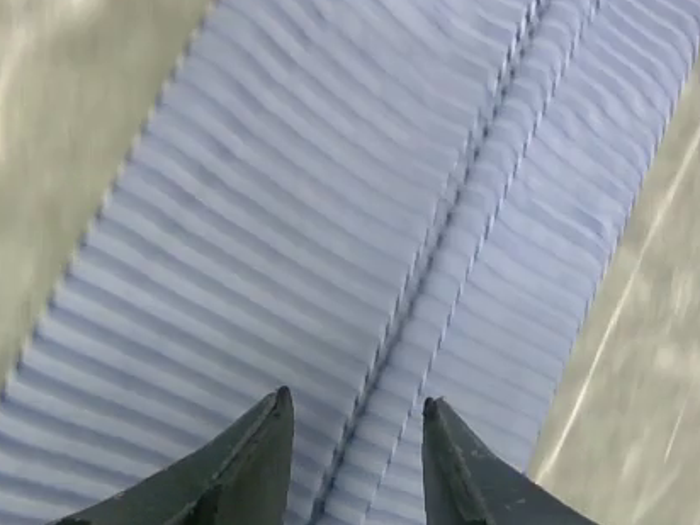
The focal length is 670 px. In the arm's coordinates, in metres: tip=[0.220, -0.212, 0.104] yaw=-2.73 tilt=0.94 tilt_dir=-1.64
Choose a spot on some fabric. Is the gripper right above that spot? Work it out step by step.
Fabric: at (376, 187)
Going straight down, the gripper lands at: (225, 363)
Offset right in the picture ≈ 0.057 m
Offset up in the picture ≈ 0.063 m
Picture right, in the arm's axes = (cos(yaw), sin(yaw)) = (cos(-2.73), sin(-2.73)) = (-0.916, -0.400)
Picture up, in the arm's axes = (-sin(yaw), cos(yaw)) = (0.400, -0.916)
Move = offset right * picture right + offset up * picture up = 0.057 * (-0.916, -0.400) + 0.063 * (0.400, -0.916) = (-0.027, -0.081) m
Target = tip + move = (0.220, -0.212) + (-0.027, -0.081) = (0.193, -0.293) m
Distance to move = sqrt((-0.027)^2 + (-0.081)^2) = 0.085 m
Lined up (within 0.02 m)? 0.085 >= 0.02, so no
